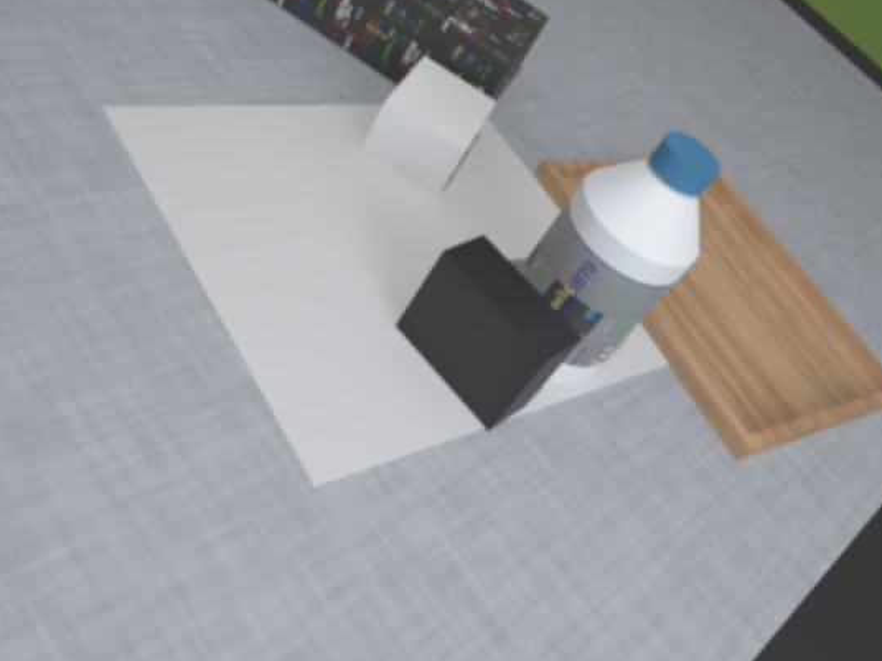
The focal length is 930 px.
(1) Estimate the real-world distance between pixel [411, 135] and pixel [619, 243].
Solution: 0.158 meters.
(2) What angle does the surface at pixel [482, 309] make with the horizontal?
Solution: 89 deg.
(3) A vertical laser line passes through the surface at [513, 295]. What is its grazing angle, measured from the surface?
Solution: 90 deg.
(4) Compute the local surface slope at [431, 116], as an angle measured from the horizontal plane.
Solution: 0 deg.
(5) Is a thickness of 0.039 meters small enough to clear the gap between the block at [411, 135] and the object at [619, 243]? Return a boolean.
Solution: True
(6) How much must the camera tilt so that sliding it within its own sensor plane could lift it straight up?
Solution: 41 deg.
